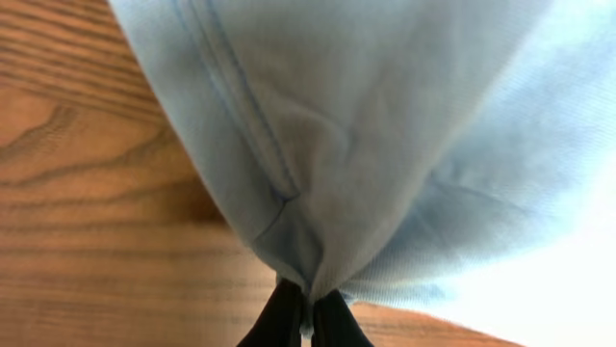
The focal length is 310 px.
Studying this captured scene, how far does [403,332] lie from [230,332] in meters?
0.063

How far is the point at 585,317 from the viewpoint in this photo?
0.102 meters

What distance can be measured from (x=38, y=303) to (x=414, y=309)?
137mm

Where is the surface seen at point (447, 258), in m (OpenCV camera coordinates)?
(0.042, 0.026, 0.095)

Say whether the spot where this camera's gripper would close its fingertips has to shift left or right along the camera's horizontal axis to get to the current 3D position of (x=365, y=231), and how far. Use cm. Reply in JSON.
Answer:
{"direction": "right", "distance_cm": 1.8}

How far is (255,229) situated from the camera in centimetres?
9.6

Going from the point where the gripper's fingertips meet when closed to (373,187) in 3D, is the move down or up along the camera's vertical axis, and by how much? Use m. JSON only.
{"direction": "up", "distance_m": 0.030}

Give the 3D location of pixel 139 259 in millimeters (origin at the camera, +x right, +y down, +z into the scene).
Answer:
(-58, 29, 107)

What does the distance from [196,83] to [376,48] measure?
0.048m

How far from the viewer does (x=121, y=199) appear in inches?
3.90

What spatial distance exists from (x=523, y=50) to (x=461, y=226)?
0.163ft

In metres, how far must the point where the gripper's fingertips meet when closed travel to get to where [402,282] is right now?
0.031

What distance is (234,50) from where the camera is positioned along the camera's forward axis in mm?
81

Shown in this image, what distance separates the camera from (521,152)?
3.41 inches

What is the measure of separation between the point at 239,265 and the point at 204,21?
7.5 cm

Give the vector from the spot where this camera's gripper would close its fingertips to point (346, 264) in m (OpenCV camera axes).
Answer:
(0.012, -0.006, 0.000)

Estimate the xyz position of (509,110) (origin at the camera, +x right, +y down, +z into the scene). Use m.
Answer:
(0.054, -0.017, 0.084)

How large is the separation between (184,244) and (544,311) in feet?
0.398

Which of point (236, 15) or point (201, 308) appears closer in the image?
point (236, 15)

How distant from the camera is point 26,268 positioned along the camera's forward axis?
110mm

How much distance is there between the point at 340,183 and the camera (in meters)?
0.090

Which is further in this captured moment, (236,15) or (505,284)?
(505,284)

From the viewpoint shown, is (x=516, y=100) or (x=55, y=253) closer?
(x=516, y=100)

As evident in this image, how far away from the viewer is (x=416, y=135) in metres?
0.085

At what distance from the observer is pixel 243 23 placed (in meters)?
0.078
